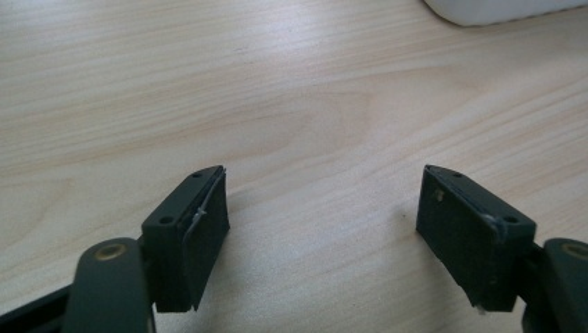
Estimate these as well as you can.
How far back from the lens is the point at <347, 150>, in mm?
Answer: Maybe 123 millimeters.
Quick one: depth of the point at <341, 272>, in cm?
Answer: 10.0 centimeters or so.
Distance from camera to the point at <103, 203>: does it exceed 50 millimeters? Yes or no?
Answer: Yes.
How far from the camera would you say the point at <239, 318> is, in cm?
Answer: 9.3 centimeters from the camera.
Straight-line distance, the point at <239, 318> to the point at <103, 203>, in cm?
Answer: I get 6.4 centimeters.
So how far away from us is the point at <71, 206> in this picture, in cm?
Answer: Roughly 10.8 centimeters.
